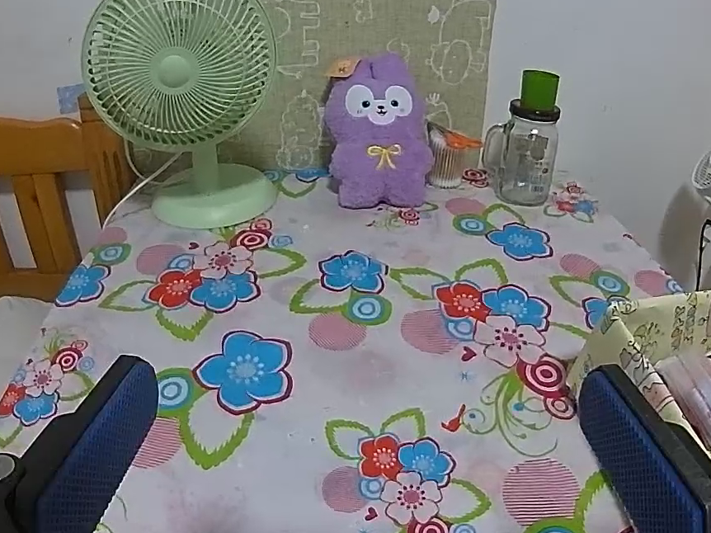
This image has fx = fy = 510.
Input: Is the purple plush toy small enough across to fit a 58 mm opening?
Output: No
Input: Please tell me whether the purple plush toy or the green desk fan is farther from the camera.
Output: The purple plush toy, I'd say.
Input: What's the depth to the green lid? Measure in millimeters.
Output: Somewhere near 640 mm.
